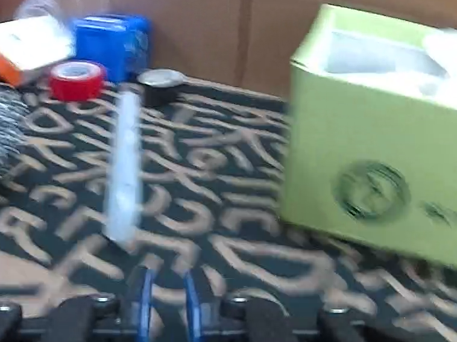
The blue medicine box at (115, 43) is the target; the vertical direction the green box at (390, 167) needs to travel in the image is up.
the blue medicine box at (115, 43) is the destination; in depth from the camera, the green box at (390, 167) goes farther
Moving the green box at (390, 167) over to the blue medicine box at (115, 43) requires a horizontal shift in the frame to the left.
